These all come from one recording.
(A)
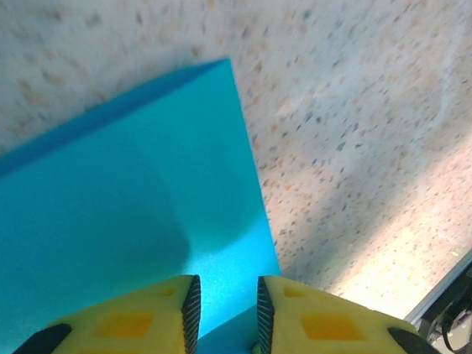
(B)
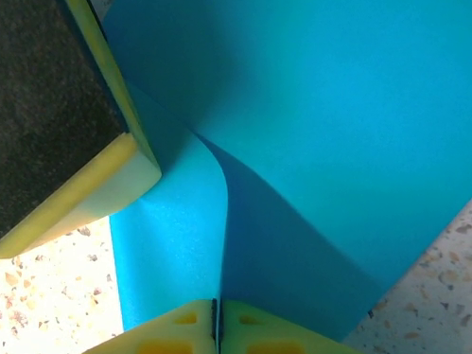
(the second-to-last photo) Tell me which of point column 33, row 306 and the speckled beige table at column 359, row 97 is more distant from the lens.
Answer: the speckled beige table at column 359, row 97
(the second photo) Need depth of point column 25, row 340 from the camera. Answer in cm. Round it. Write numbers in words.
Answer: eleven centimetres
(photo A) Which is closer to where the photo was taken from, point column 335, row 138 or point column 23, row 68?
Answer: point column 23, row 68
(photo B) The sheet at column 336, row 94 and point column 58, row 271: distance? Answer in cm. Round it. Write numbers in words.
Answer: nine centimetres
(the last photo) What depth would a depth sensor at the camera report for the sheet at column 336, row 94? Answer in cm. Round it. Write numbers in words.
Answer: eight centimetres
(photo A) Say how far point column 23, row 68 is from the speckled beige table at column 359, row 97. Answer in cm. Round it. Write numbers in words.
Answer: eleven centimetres
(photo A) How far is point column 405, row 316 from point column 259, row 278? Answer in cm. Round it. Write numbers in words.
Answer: twenty-seven centimetres
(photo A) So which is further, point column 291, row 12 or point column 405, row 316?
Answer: point column 405, row 316
